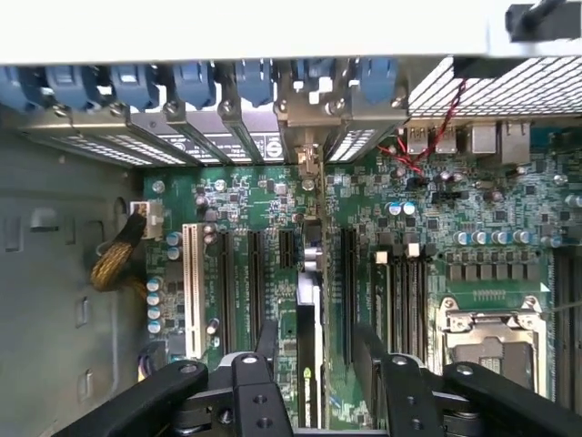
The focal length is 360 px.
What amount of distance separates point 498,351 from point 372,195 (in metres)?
0.135

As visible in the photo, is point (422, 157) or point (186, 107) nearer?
point (186, 107)

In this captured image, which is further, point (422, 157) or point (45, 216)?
point (422, 157)

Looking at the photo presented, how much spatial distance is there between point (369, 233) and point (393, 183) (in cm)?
3.7

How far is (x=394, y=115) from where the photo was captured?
13.0 centimetres

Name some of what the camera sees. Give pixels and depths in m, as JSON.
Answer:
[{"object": "card", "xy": [307, 355], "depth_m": 0.171}, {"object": "blue clips", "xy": [245, 83], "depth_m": 0.115}]

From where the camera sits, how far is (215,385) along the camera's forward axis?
104 millimetres

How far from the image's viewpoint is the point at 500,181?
23.8 cm

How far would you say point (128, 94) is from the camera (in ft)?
0.387

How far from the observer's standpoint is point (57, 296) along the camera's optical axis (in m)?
0.163

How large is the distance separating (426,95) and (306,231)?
0.281ft

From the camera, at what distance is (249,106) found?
12.8 cm

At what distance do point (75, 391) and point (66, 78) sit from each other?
5.76 inches

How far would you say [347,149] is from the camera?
188 mm

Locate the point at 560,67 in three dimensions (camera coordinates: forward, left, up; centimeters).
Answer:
(13.6, -10.3, 5.9)

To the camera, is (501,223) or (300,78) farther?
(501,223)

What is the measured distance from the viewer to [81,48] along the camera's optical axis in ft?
0.288

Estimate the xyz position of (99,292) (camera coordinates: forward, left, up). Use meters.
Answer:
(0.197, 0.106, -0.039)
